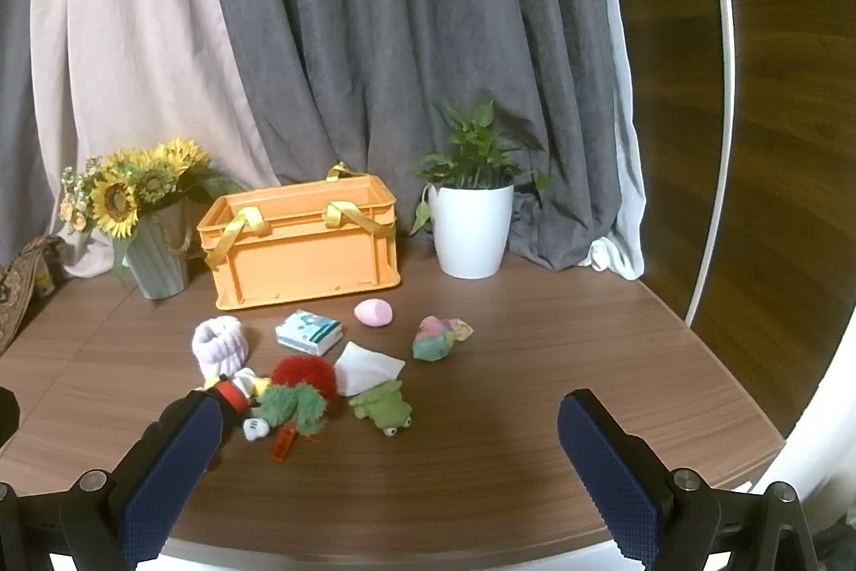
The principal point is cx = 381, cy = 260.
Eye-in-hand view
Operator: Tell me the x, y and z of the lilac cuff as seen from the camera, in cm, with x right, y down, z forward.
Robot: (-19.7, 8.8, 44.5)
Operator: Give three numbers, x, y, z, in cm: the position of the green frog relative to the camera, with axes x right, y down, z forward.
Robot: (-0.5, 13.0, 38.0)
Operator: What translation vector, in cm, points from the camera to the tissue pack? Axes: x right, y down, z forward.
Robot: (-9.6, 7.7, 49.3)
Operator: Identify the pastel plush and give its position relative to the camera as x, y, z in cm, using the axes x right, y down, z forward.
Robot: (5.4, 7.5, 45.9)
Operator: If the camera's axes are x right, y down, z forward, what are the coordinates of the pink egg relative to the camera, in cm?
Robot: (-2.0, 5.3, 53.5)
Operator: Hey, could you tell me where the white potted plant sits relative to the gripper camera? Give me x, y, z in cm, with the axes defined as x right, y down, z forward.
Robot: (12.7, -6.5, 60.5)
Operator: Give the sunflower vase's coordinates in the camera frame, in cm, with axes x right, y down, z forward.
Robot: (-38.5, -7.0, 58.0)
